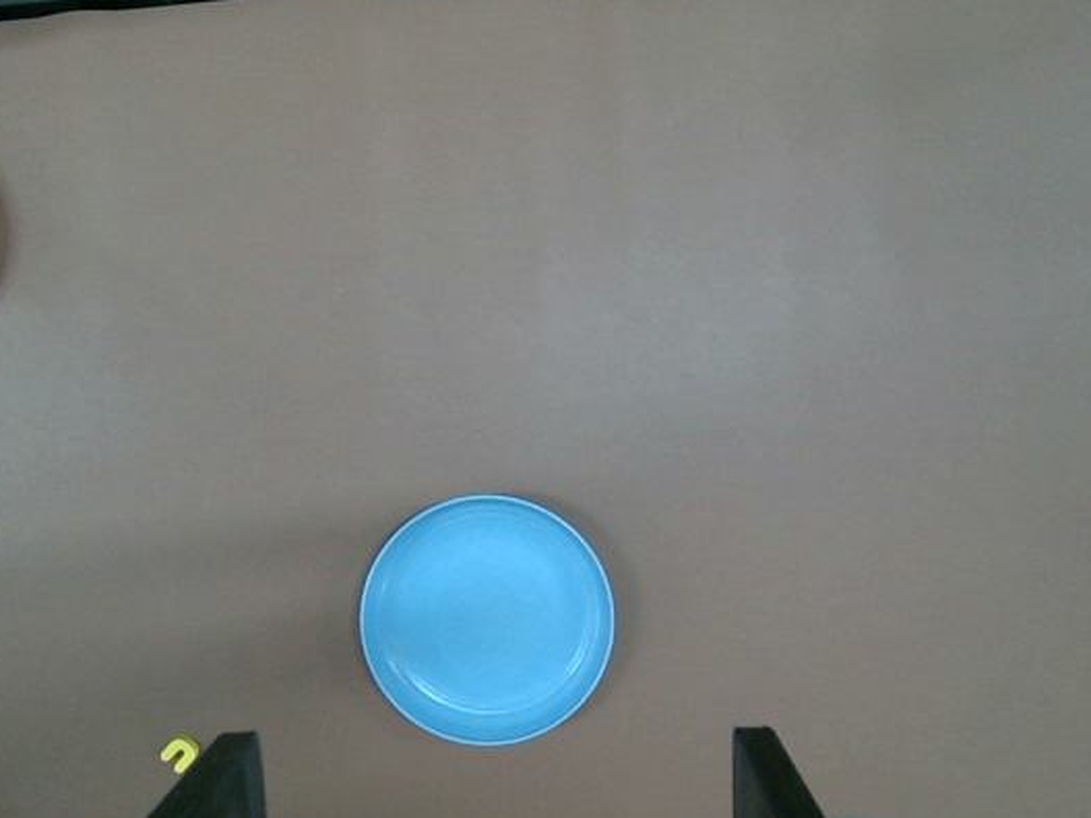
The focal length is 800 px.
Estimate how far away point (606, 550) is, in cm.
64.4
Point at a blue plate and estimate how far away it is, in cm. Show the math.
Pixel: (486, 610)
Endpoints: (360, 620), (612, 620)
Span in the image = 612 - 360 = 252 px
True span ≈ 19.7 cm
Distance from the camera = focal length × true span / span in the image = 800 × 19.7 / 252 = 62.5 cm
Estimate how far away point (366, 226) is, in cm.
63.2
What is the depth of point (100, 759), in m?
0.648
